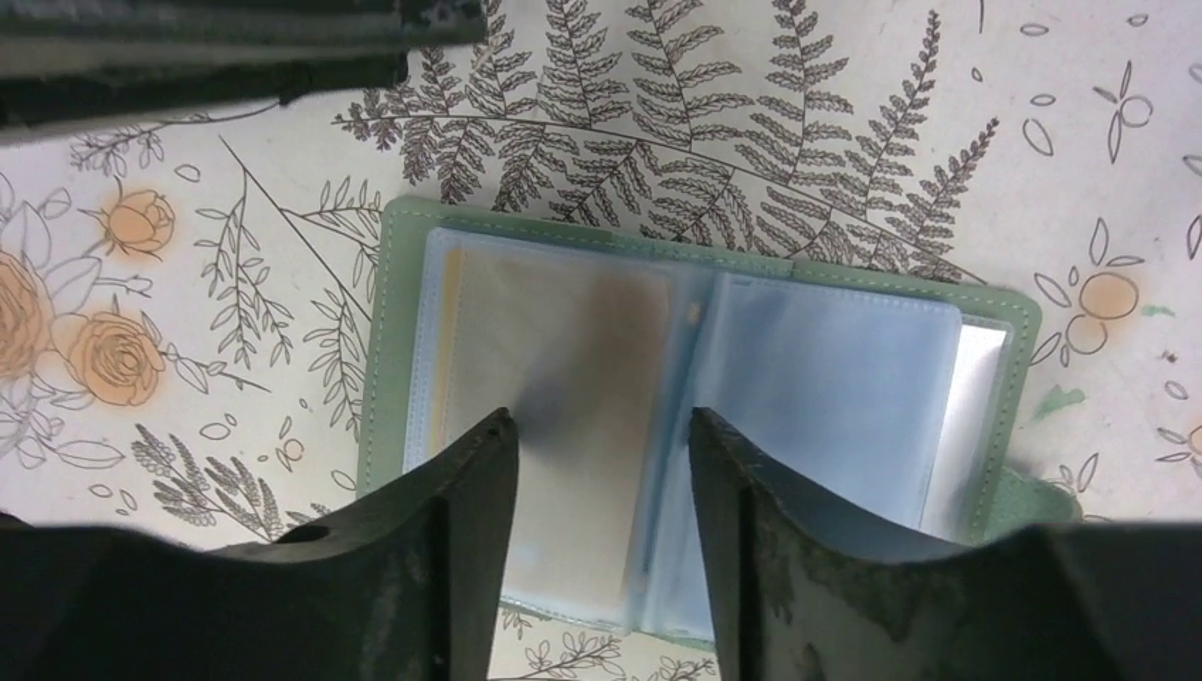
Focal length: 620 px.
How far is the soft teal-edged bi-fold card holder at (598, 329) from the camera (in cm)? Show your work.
Real size: about 18.3 cm
Opposite edges: (364, 390), (1070, 500)
Size in the image = sqrt((1070 - 364)^2 + (500 - 390)^2) = 715 px
Distance from the camera = focal length * real size / size in the image = 620 * 18.3 / 715 = 15.9 cm
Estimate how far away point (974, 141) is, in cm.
14.1
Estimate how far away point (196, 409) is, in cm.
17.0
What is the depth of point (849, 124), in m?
0.143
